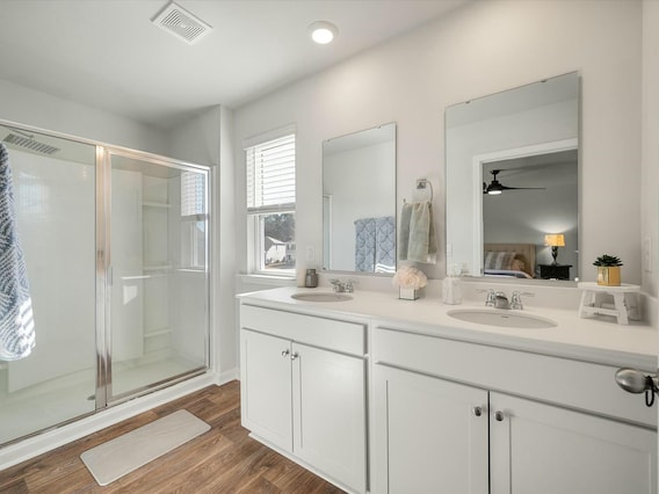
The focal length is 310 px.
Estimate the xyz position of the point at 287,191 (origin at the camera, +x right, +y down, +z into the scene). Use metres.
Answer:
(-0.34, -0.45, 2.51)

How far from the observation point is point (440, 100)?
1722mm

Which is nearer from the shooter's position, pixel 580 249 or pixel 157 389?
pixel 580 249

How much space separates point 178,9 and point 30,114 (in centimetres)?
179

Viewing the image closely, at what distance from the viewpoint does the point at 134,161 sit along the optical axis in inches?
98.1

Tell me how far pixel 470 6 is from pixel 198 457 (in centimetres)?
290

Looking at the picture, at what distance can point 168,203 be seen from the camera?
2.81 m

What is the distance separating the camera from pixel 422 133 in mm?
1787

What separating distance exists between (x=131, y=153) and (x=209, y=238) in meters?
0.89

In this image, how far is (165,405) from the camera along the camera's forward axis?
2.38 meters

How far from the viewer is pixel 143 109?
9.43 ft

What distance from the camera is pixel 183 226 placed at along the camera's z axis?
284 centimetres

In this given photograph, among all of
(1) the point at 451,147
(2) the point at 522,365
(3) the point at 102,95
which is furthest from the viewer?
(3) the point at 102,95

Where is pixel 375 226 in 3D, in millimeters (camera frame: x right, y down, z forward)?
(299, -133, 1977)

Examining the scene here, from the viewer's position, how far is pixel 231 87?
2.47 m

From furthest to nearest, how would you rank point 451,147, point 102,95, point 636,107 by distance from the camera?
point 102,95, point 451,147, point 636,107

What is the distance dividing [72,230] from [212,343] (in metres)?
1.45

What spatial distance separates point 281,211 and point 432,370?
1.75m

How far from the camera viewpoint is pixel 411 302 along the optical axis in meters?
1.60

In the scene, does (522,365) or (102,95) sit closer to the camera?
(522,365)

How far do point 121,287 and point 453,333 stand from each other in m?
2.65

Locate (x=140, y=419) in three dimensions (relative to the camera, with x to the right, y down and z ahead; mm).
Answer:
(-1331, 1217, 2187)

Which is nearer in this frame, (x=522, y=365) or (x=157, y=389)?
(x=522, y=365)
